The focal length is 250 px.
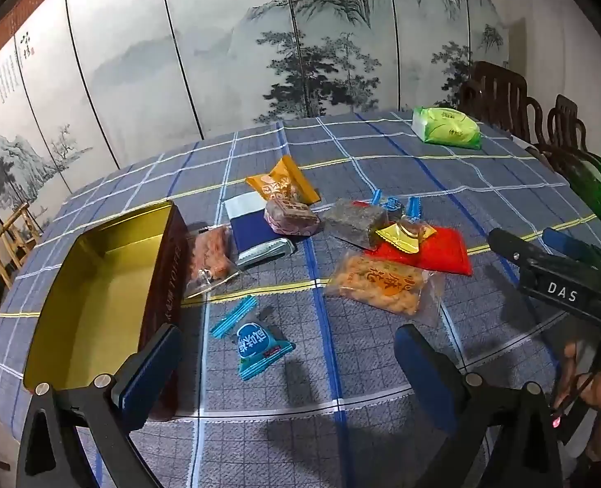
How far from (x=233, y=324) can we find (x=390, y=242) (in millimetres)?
150

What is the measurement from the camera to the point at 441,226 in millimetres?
254

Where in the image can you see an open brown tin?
(97,286)

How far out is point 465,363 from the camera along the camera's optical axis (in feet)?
0.481

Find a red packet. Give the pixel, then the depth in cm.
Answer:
(434, 249), 21.5 cm

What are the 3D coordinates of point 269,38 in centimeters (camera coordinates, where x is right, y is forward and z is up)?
(-11.2, 77.3, 84.0)

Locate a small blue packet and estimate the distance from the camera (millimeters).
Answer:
[255,346], 163 millimeters

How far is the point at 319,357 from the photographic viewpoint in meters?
0.170

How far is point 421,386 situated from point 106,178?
78.8 cm

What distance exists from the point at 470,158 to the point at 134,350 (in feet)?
1.883

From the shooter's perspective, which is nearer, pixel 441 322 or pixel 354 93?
pixel 441 322

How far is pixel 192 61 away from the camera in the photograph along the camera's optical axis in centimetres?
78.6

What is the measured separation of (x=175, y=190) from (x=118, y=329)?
0.865ft

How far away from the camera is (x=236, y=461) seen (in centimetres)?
11.6

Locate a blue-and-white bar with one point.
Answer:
(255, 229)

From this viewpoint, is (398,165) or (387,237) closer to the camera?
(387,237)

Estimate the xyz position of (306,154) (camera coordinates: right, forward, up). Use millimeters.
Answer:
(11, 415, 152)

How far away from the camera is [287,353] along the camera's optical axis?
17.6 centimetres

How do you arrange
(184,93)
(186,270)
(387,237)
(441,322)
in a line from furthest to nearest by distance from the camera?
(184,93)
(186,270)
(387,237)
(441,322)

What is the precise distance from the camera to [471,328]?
0.544ft

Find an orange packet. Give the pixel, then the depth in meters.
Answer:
[283, 184], 0.285 meters

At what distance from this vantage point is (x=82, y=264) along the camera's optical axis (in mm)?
254
